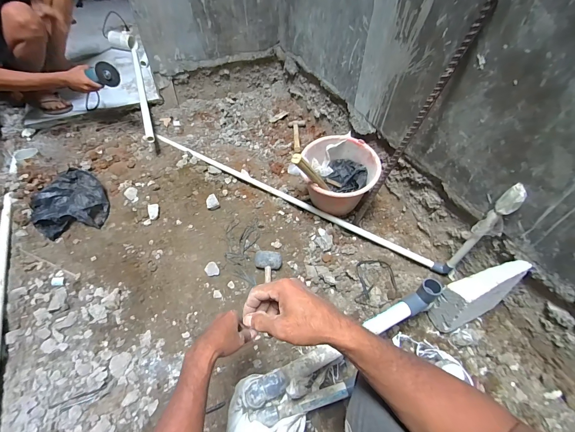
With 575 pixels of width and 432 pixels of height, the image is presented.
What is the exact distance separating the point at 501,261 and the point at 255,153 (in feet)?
3.46

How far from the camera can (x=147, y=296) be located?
35.24 inches

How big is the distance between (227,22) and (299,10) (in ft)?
1.14

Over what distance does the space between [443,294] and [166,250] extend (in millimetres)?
900

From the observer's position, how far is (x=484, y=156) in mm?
744

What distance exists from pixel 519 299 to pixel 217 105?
62.11 inches

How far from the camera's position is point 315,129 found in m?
1.49

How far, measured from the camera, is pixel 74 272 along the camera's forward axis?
929mm

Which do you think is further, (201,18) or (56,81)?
(201,18)

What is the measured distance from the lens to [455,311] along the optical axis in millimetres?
753

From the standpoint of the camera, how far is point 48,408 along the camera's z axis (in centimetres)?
68.9

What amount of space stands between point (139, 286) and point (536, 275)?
3.780 ft

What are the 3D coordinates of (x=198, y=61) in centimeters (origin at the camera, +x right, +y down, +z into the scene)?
(-45.7, -79.1, 143.2)

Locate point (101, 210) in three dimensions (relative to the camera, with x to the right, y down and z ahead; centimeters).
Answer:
(-71.4, -2.3, 107.7)

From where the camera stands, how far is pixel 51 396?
2.310 ft

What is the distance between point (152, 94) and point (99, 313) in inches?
46.46

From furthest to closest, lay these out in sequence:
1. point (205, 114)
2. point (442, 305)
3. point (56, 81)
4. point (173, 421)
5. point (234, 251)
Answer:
1. point (205, 114)
2. point (56, 81)
3. point (234, 251)
4. point (442, 305)
5. point (173, 421)

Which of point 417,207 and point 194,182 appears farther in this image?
point 194,182

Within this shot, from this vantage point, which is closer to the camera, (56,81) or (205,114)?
(56,81)

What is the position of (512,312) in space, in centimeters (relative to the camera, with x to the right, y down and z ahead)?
(68.0, 29.2, 84.5)

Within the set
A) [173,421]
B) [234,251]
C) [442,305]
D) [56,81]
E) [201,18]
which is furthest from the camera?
[201,18]

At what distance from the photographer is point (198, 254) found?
3.293 ft

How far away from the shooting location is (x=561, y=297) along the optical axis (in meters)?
0.70
